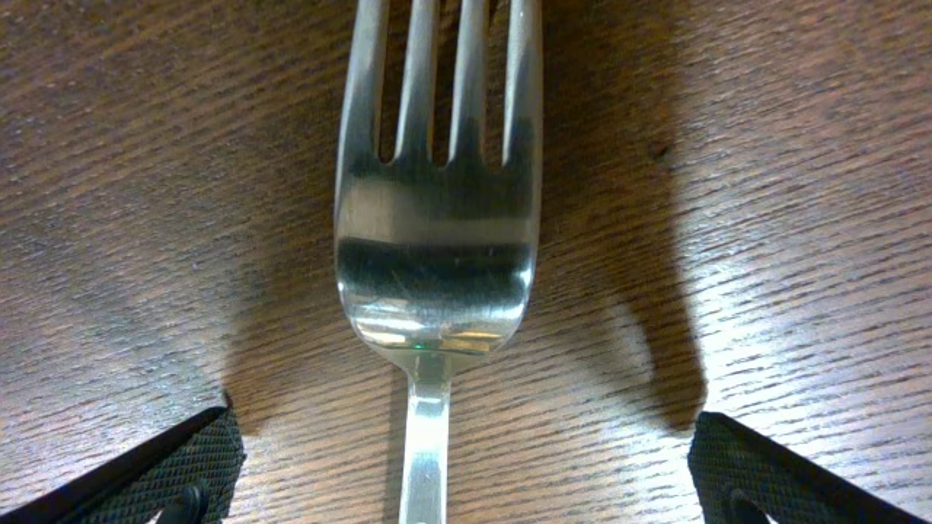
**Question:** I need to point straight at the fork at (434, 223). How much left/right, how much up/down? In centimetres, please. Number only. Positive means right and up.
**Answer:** (-0.3, +4.9)

